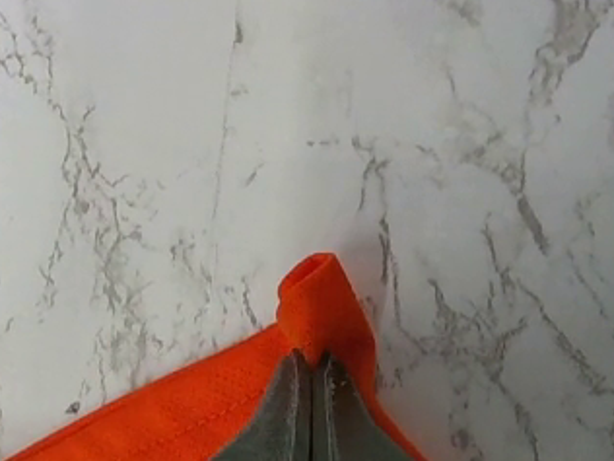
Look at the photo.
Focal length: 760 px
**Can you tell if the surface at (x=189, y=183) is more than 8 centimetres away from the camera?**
yes

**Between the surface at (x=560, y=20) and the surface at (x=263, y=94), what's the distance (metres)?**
roughly 0.062 metres

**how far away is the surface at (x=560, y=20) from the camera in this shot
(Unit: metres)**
Close to 0.140 metres.

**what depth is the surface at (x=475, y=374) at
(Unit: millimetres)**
141 millimetres or so.

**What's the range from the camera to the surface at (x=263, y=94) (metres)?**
0.166 metres or so.

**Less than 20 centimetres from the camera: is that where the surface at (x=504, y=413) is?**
yes

